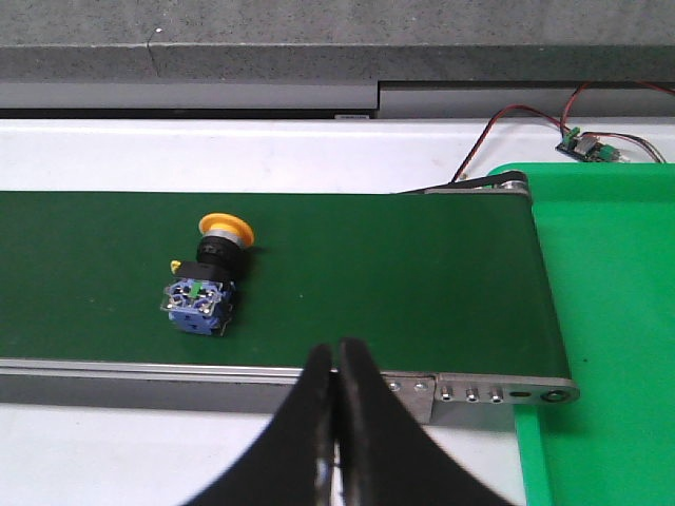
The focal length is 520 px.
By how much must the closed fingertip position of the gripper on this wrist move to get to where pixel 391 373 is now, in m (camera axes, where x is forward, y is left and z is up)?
(0.188, -0.031, -0.046)

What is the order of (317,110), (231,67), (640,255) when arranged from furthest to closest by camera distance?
1. (317,110)
2. (231,67)
3. (640,255)

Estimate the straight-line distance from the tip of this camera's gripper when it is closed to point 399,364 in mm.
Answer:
199

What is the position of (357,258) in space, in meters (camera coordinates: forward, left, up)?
(0.361, -0.016, -0.013)

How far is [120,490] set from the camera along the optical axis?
0.335 meters

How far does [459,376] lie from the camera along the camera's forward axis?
0.300 m

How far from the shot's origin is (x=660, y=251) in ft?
1.411

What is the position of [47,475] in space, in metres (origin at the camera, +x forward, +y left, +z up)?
(0.342, 0.187, -0.154)

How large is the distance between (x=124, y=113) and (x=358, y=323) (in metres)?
0.415

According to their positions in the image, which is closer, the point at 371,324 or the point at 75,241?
the point at 371,324

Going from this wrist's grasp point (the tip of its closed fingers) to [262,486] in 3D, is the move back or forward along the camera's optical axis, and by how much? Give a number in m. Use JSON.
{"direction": "back", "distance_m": 0.053}

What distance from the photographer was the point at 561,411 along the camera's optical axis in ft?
1.146

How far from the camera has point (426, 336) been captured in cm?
31.9

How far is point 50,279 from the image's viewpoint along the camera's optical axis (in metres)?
0.360

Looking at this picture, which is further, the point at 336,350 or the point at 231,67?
the point at 231,67

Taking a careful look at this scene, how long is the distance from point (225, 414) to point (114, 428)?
7.6 centimetres

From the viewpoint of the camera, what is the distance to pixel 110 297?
349mm

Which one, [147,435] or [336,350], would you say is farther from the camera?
[147,435]

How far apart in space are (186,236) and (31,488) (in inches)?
7.48

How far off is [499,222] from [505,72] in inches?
7.92

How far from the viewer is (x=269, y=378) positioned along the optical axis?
1.037 feet

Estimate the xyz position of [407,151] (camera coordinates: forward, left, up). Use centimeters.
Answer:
(53.3, -7.5, 9.2)

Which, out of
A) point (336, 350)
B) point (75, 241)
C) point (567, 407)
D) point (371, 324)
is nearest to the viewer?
point (336, 350)

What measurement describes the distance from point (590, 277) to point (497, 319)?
141 mm

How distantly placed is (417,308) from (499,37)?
0.985ft

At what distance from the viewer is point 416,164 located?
518 mm

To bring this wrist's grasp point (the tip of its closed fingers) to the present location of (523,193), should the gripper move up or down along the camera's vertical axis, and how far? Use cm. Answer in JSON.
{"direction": "up", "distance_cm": 6.7}
